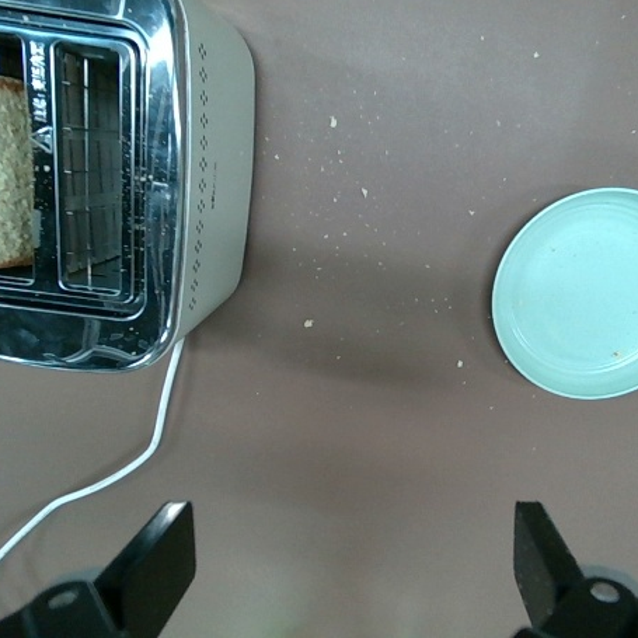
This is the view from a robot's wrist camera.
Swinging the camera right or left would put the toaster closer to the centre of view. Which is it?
left
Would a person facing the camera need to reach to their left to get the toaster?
no
